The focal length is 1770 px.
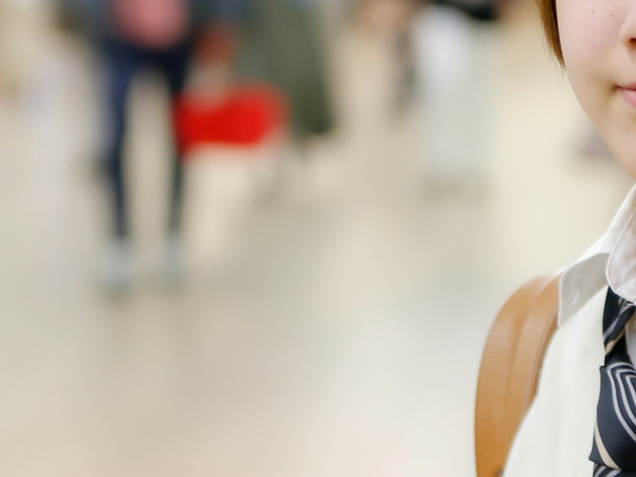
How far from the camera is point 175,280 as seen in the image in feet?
24.4

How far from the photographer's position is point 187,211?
9.21m

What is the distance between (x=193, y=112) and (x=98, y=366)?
204 cm

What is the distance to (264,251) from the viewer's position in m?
8.06

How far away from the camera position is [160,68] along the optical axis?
7598mm

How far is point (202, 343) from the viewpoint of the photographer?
6373mm

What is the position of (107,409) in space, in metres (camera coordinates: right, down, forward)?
(-0.66, 0.53, 5.51)

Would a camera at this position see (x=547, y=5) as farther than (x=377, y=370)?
No

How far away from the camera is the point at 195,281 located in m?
7.47

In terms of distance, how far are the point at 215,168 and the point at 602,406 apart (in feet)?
30.8

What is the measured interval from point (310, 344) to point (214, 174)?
409 cm

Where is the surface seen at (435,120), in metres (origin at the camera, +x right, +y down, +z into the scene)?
(0.64, -0.65, 9.75)

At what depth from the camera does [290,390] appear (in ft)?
18.7

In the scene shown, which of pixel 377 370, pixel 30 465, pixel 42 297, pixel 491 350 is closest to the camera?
pixel 491 350

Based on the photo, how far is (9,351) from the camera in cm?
625

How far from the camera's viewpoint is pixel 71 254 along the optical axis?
8.04 meters

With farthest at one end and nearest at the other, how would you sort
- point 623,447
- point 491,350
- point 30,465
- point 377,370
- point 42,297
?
point 42,297 > point 377,370 > point 30,465 > point 491,350 > point 623,447

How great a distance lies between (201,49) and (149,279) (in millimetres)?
1089

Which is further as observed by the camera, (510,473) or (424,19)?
(424,19)

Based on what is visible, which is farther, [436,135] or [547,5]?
[436,135]

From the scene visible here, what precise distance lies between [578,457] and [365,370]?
477 centimetres

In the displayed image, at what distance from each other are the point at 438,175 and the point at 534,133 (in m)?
1.97

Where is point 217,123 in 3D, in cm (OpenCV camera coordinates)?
(-45, -51, 785)
